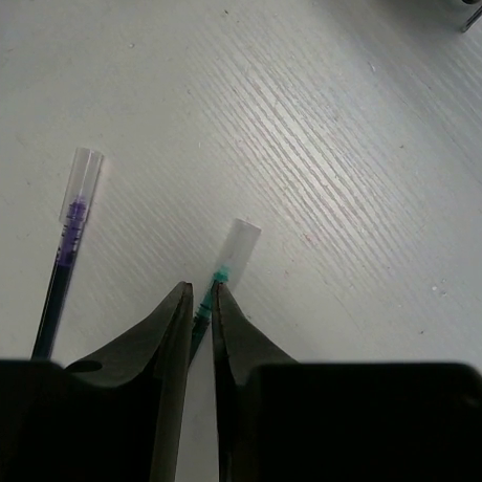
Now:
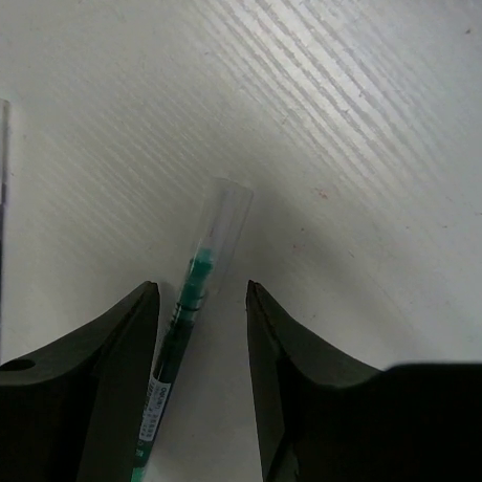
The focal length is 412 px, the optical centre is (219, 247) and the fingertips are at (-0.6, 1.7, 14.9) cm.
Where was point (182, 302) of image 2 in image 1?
[204, 303]
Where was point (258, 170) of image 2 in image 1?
[265, 217]
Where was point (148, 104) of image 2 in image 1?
[197, 167]
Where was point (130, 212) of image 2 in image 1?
[175, 238]
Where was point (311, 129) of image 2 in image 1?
[303, 194]
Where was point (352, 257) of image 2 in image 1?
[325, 283]
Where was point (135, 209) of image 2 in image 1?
[179, 236]
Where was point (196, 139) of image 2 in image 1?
[227, 194]
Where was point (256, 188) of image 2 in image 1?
[263, 228]
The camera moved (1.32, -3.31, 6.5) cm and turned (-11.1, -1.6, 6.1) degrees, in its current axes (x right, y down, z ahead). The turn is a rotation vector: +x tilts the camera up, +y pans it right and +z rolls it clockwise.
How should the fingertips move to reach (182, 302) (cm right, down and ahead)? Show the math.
In image 1: (204, 303)
Lens distortion: small
Without the rotation = (204, 303) rotated by (11.1, 1.6, -6.1) degrees = (217, 224)
Parallax in y = 224 − 302 = -78 px
Pixels from centre = 224 − 247 = -23 px
Depth = (focal length × move down − pixels from centre × move ahead) ÷ parallax = (412 × (-3.31) − (-23) × 6.5) ÷ (-78) = (-1363.72 − (-149.5)) ÷ (-78) = -1214.22 ÷ (-78) = 15.6 cm
Right of the camera = (x − centre x) × depth ÷ focal length = (182 − 219) × 15.6 ÷ 412 = -1.4 cm
Down from the camera = (y − centre y) × depth ÷ focal length = (302 − 247) × 15.6 ÷ 412 = 2.1 cm
Offset = (right, down, depth) − fingertips = (-1.4, 2.1, 15.6) − (-0.6, 1.7, 14.9) = (-0.8, 0.4, 0.7) cm
Would closing now pinch that exact spot? yes
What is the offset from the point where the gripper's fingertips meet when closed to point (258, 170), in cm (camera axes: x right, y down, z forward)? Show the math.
In image 1: (265, 217)
Lens distortion: small
Without the rotation = (265, 217) rotated by (11.1, 1.6, -6.1) degrees = (271, 129)
Parallax in y = 129 − 170 = -41 px
Pixels from centre = 129 − 247 = -118 px
Depth = (focal length × move down − pixels from centre × move ahead) ÷ parallax = (412 × (-3.31) − (-118) × 6.5) ÷ (-41) = (-1363.72 − (-767)) ÷ (-41) = -596.72 ÷ (-41) = 14.6 cm
Right of the camera = (x − centre x) × depth ÷ focal length = (258 − 219) × 14.6 ÷ 412 = 1.4 cm
Down from the camera = (y − centre y) × depth ÷ focal length = (170 − 247) × 14.6 ÷ 412 = -2.7 cm
Offset = (right, down, depth) − fingertips = (1.4, -2.7, 14.6) − (-0.6, 1.7, 14.9) = (2.0, -4.4, -0.3) cm
Would closing now pinch that exact spot? no
